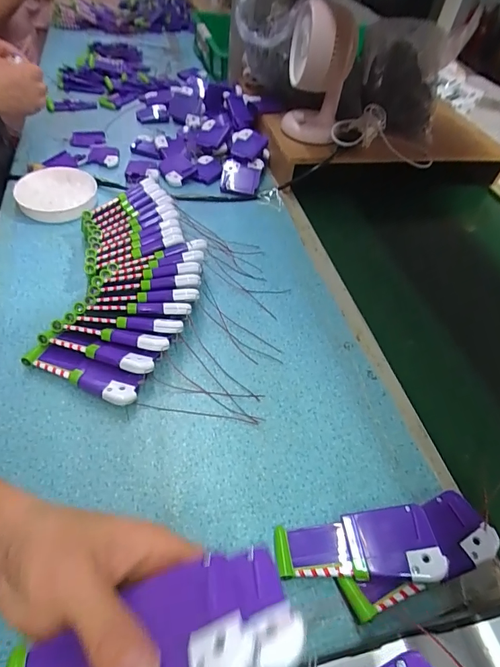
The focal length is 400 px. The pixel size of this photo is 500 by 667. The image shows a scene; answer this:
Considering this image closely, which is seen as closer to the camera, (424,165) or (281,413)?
(281,413)

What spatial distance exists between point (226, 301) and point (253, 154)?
0.319m

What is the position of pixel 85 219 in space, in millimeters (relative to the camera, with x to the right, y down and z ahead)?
(-215, -148, 519)

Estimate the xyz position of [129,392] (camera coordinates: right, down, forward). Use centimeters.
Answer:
(-11.4, 5.6, 38.0)

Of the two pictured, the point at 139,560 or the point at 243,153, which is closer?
the point at 139,560

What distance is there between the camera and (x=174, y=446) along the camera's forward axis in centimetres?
36.8

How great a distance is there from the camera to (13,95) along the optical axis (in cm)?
60.7

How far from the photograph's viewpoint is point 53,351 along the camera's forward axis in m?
0.401

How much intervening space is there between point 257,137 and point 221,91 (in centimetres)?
21.7

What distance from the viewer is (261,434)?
0.385m

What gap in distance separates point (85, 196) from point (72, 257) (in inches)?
4.47

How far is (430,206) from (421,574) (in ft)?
2.148

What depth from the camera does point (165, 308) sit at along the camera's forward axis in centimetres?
42.3

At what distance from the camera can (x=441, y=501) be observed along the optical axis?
33.6 cm

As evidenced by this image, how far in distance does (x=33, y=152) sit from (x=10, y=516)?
665 millimetres

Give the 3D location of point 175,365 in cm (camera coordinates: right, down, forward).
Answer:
(-7.9, 3.4, 42.4)

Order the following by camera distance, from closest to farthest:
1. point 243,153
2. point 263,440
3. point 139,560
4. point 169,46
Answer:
point 139,560, point 263,440, point 243,153, point 169,46

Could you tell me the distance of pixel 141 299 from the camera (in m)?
0.433

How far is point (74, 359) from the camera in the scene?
1.303 feet

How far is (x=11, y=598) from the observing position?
0.674 ft

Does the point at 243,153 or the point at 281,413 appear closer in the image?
the point at 281,413

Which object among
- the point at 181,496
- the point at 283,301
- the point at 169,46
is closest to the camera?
the point at 181,496

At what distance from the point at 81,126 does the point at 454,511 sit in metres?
0.843
